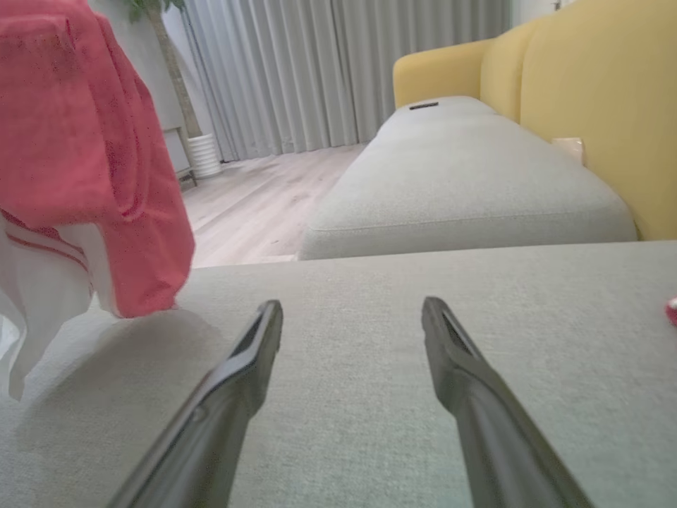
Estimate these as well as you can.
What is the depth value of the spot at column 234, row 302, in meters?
0.343
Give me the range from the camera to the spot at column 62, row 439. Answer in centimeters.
21.8
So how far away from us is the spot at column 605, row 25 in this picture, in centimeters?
65.9
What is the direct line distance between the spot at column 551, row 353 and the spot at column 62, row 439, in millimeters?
319
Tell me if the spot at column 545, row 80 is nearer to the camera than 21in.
Nope
